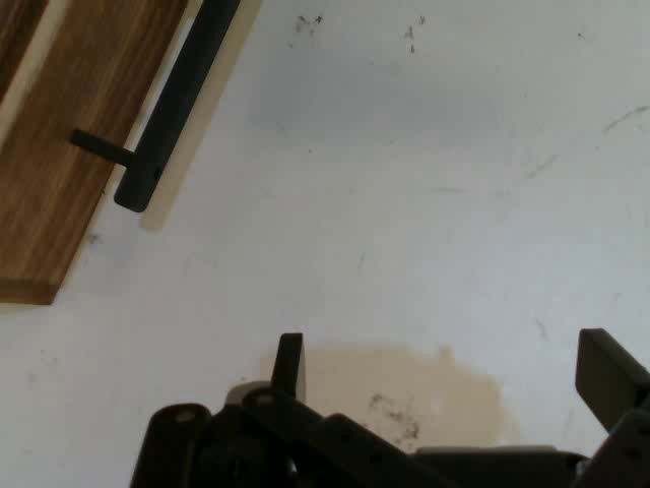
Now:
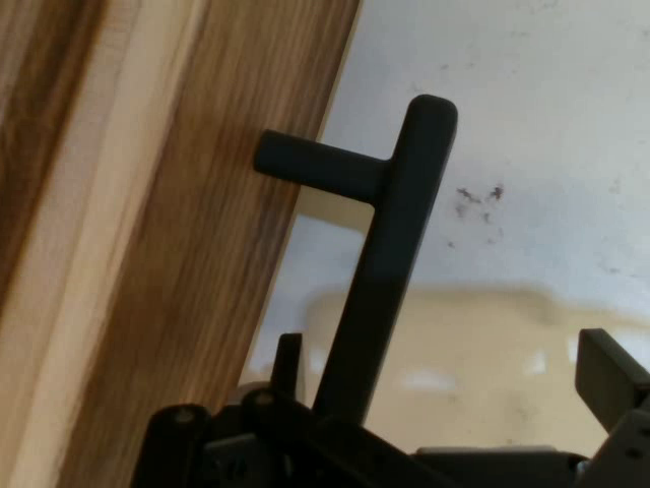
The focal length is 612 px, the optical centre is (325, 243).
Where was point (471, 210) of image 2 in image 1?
[304, 28]
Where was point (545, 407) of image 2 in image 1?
[329, 132]
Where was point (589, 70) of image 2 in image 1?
out of view
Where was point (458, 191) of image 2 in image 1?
[298, 17]
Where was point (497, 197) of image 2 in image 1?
[318, 22]
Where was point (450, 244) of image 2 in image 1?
[291, 45]
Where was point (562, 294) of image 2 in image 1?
[345, 74]
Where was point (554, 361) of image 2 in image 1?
[336, 109]
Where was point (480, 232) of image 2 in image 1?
[308, 40]
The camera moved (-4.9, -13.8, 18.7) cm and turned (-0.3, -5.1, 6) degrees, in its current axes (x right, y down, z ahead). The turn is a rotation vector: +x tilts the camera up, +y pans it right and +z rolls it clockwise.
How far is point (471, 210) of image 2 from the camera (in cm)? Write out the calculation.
In image 1: (304, 28)
Lens distortion: small
Corrected for the turn = (304, 28) rotated by (0.3, 5.1, -6) degrees = (336, 25)
Shift in y = 25 - 210 = -185 px
Pixels from centre = 25 - 243 = -218 px
Depth = (focal length × move down - pixels from centre × move ahead) / shift = (612 × (-13.8) - (-218) × 18.7) / (-185) = (-8445.6 - (-4076.6)) / (-185) = -4369 / (-185) = 23.6 cm
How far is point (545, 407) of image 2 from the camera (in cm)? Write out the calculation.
In image 1: (329, 132)
Lens distortion: small
Corrected for the turn = (329, 132) rotated by (0.3, 5.1, -6) degrees = (372, 126)
Shift in y = 126 - 407 = -281 px
Pixels from centre = 126 - 243 = -117 px
Depth = (focal length × move down - pixels from centre × move ahead) / shift = (612 × (-13.8) - (-117) × 18.7) / (-281) = (-8445.6 - (-2187.9)) / (-281) = -6257.7 / (-281) = 22.3 cm
